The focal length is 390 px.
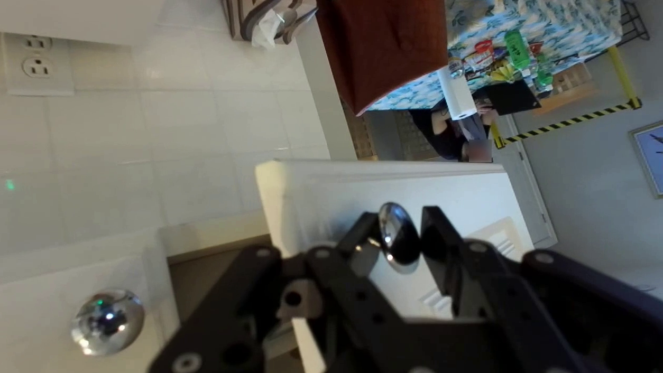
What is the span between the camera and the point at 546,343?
0.252ft

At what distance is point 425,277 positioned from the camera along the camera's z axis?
0.20m

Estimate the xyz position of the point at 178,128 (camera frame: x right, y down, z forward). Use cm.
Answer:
(-24.3, -9.3, 61.3)

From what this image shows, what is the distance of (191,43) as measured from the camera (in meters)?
0.67

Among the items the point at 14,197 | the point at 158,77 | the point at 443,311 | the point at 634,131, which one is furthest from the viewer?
the point at 634,131

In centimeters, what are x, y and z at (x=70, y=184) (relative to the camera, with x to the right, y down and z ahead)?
(-34.8, -0.3, 51.5)

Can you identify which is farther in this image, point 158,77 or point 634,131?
point 634,131

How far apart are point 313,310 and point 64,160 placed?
0.54m

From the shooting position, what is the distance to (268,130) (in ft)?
2.33

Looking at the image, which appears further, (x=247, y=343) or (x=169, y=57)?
(x=169, y=57)

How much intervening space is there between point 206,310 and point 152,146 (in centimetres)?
55.3

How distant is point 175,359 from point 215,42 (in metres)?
0.70

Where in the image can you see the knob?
[398,233]

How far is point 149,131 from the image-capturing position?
1.931ft

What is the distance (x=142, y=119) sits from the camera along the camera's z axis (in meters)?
0.59

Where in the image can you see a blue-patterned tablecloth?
[593,22]

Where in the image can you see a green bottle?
[517,49]

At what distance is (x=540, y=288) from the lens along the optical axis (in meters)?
0.12

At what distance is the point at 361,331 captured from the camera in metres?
0.08

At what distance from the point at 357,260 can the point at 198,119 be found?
0.58m
